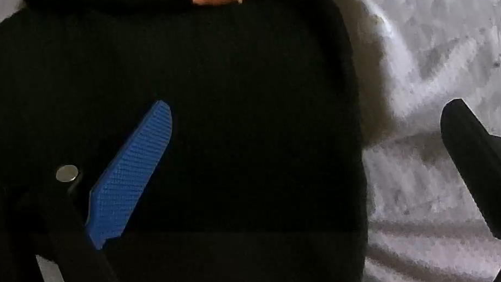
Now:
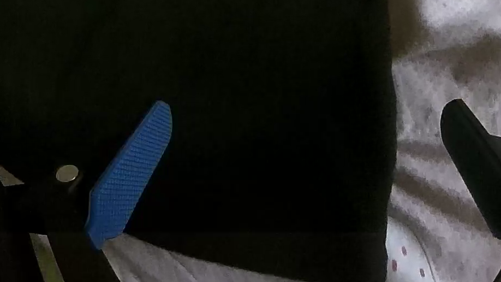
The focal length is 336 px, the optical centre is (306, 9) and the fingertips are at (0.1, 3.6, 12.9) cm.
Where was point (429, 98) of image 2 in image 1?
[398, 181]
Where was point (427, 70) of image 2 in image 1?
[396, 154]
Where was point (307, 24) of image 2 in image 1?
[283, 120]
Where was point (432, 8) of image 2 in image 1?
[399, 98]
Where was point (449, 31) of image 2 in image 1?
[415, 122]
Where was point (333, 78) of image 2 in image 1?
[308, 170]
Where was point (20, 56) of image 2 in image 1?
[21, 139]
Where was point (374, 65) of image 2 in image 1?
[344, 156]
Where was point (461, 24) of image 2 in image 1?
[427, 111]
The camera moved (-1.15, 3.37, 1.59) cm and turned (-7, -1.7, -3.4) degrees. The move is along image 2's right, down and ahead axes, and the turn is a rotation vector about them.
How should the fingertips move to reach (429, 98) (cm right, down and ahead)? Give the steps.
Match in image 1: (398, 181)
Lens distortion: too large to triangulate
Depth by eye ≈ 16.3 cm
Right of the camera ≈ 6.4 cm
Down from the camera ≈ 4.7 cm
From the fingertips = (right, down, depth) − fingertips = (6.4, 4.7, 16.3) − (0.1, 3.6, 12.9) = (6.3, 1.1, 3.4) cm
Between the fingers? no
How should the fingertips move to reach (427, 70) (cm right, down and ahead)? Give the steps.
Match in image 1: (396, 154)
Lens distortion: too large to triangulate
Depth by eye ≈ 17.3 cm
Right of the camera ≈ 6.6 cm
Down from the camera ≈ 3.3 cm
From the fingertips = (right, down, depth) − fingertips = (6.6, 3.3, 17.3) − (0.1, 3.6, 12.9) = (6.5, -0.3, 4.4) cm
Between the fingers? no
